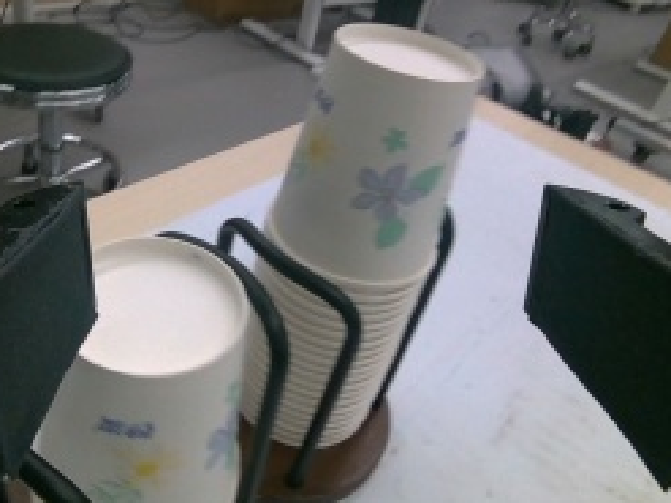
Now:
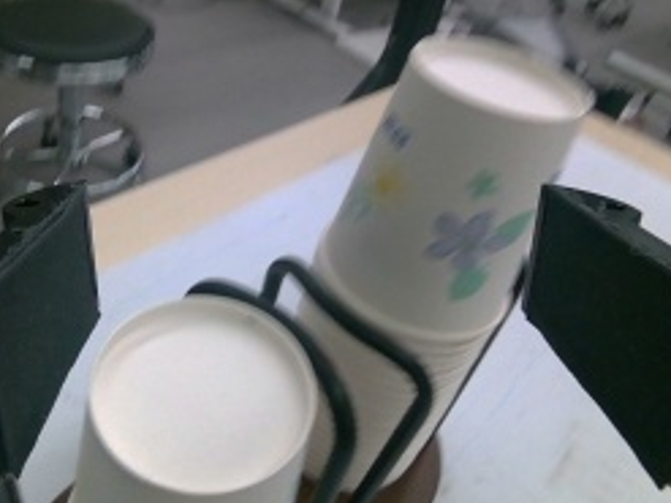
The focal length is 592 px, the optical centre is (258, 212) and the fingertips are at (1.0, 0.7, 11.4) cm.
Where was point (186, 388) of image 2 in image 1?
[137, 304]
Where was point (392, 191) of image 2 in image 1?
[322, 152]
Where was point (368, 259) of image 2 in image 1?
[305, 217]
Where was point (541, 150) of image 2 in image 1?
[443, 109]
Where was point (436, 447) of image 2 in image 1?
[385, 411]
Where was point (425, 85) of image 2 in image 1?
[343, 60]
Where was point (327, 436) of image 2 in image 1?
[263, 373]
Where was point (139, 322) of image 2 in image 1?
[100, 255]
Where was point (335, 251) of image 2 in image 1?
[279, 214]
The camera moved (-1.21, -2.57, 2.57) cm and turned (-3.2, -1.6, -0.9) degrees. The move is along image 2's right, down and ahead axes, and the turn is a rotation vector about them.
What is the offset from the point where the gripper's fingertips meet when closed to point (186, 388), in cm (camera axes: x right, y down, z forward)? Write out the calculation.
In image 1: (137, 304)
Lens distortion: small
Corrected for the turn = (137, 304) rotated by (3.2, 1.6, 0.9) degrees = (154, 268)
Shift in y = 268 - 388 = -120 px
Pixels from centre = 268 - 212 = 56 px
Depth = (focal length × move down - pixels from centre × move ahead) / shift = (592 × (-2.57) - 56 × 2.57) / (-120) = (-1521.44 - 143.92) / (-120) = -1665.36 / (-120) = 13.9 cm
Right of the camera = (x - centre x) × depth / focal length = (186 - 258) × 13.9 / 592 = -1.7 cm
Down from the camera = (y - centre y) × depth / focal length = (388 - 212) × 13.9 / 592 = 4.1 cm
From the fingertips = (right, down, depth) - fingertips = (-1.7, 4.1, 13.9) - (1.0, 0.7, 11.4) = (-2.7, 3.4, 2.5) cm
Is that point where the fingertips would close? no
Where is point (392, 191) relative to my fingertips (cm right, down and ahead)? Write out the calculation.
In image 1: (322, 152)
Lens distortion: small
Corrected for the turn = (322, 152) rotated by (3.2, 1.6, 0.9) degrees = (341, 119)
Shift in y = 119 - 191 = -72 px
Pixels from centre = 119 - 212 = -93 px
Depth = (focal length × move down - pixels from centre × move ahead) / shift = (592 × (-2.57) - (-93) × 2.57) / (-72) = (-1521.44 - (-239.01)) / (-72) = -1282.43 / (-72) = 17.8 cm
Right of the camera = (x - centre x) × depth / focal length = (392 - 258) × 17.8 / 592 = 4.0 cm
Down from the camera = (y - centre y) × depth / focal length = (191 - 212) × 17.8 / 592 = -0.6 cm
From the fingertips = (right, down, depth) - fingertips = (4.0, -0.6, 17.8) - (1.0, 0.7, 11.4) = (3.0, -1.3, 6.4) cm
Is that point where the fingertips would close? no
